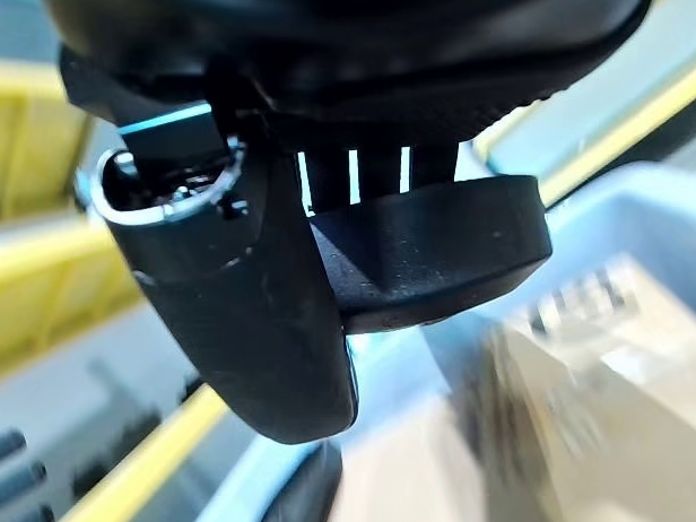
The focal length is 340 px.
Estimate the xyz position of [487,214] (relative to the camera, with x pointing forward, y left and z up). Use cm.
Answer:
(8.7, -3.6, 1.2)

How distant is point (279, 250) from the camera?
6.2cm

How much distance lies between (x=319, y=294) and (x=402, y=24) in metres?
0.047

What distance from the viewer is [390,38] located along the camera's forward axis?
0.047 metres

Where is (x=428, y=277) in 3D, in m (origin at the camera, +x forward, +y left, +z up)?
(0.081, -0.019, -0.004)

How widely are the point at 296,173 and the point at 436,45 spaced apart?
0.104 ft

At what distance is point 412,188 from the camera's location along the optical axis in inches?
4.04

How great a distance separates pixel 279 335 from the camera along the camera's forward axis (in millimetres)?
67

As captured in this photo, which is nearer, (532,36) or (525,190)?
(532,36)

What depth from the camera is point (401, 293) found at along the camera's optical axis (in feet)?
0.266

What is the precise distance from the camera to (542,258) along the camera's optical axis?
87mm

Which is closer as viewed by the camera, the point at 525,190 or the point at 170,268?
the point at 170,268

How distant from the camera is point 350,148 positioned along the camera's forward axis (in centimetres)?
7.1

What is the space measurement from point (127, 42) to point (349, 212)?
56mm

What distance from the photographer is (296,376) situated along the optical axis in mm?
73

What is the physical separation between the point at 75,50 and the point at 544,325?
309mm

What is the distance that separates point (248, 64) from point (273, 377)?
0.191 feet

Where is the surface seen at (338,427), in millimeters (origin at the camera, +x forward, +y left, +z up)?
(88, 2, -44)

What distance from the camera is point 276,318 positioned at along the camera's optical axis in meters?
0.065

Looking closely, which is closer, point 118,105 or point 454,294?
point 118,105

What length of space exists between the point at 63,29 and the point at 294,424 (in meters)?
0.083
